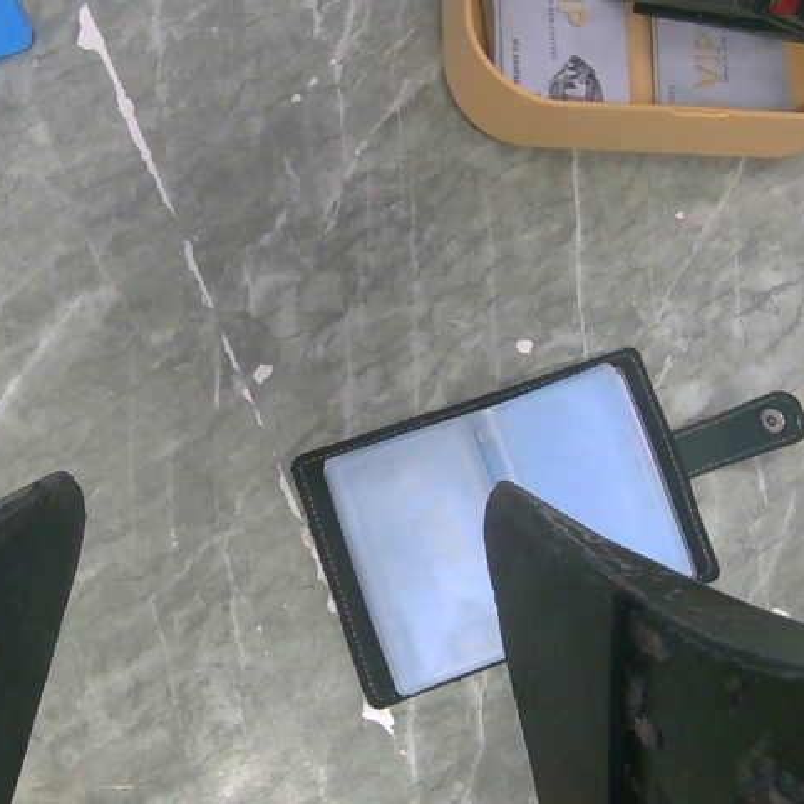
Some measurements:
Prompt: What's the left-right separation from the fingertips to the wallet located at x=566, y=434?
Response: 11 cm right

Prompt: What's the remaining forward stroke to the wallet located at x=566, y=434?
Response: ~10 cm

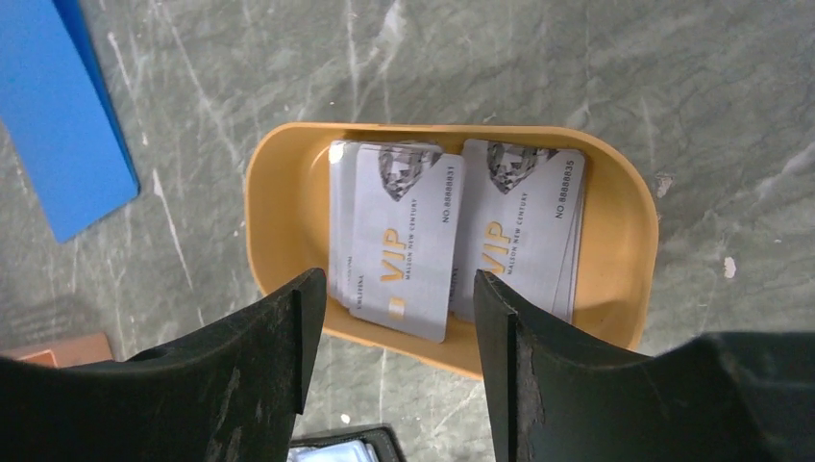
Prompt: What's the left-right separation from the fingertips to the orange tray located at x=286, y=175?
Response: 7 cm left

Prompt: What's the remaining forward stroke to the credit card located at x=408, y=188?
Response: ~5 cm

